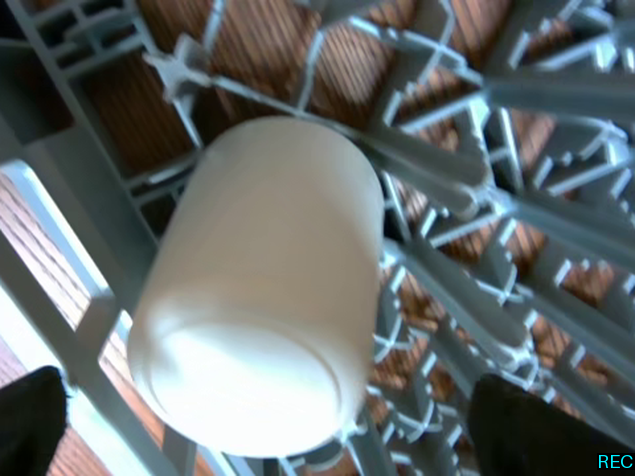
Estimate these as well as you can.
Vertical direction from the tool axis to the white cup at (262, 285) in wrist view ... up
